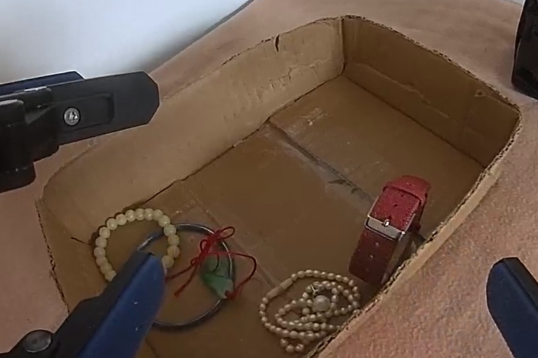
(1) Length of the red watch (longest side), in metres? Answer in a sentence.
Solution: It measures roughly 0.060 meters.
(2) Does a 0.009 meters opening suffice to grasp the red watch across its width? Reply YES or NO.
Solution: NO
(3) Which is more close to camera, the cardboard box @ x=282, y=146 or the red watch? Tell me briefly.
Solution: Going with the red watch.
